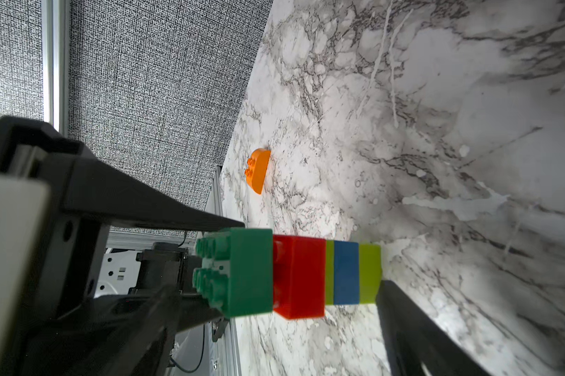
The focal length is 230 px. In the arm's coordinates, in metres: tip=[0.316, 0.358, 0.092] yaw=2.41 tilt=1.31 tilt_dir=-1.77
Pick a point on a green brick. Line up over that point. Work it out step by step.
Green brick: pixel (239, 270)
Going straight down, the gripper lands at: (408, 303)
Offset right in the picture ≈ -0.007 m
Offset up in the picture ≈ 0.010 m
Picture right, in the arm's axes = (cos(yaw), sin(yaw)) = (cos(2.41), sin(2.41)) = (-0.744, 0.668)
Picture up, in the arm's axes = (-sin(yaw), cos(yaw)) = (-0.668, -0.744)
Move = offset right · picture right + offset up · picture up = -0.007 · (-0.744, 0.668) + 0.010 · (-0.668, -0.744) = (-0.001, -0.012) m
New position = tip + move = (0.316, 0.358) + (-0.001, -0.012) = (0.315, 0.346) m
Length of the move = √((-0.001)² + (-0.012)²) = 0.012 m
Lined up to begin with (within 0.02 m)? 0.012 < 0.02, so yes
